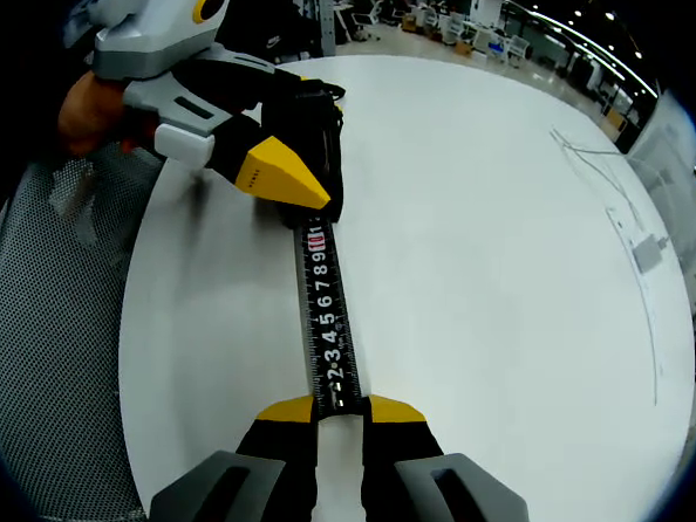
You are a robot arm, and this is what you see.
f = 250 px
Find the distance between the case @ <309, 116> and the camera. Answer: about 12.6 centimetres
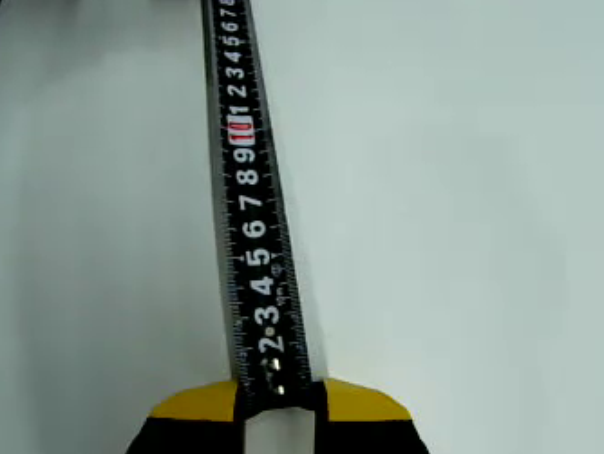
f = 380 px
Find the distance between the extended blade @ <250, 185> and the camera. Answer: about 12.5 centimetres
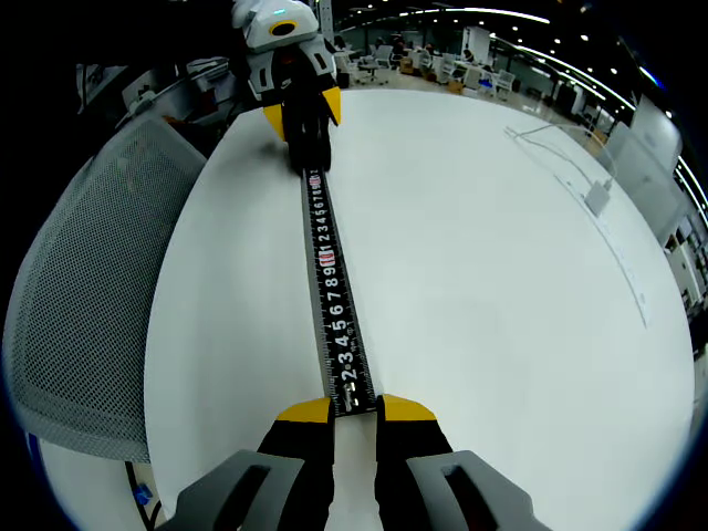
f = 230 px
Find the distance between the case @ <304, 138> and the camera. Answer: about 20.7 centimetres
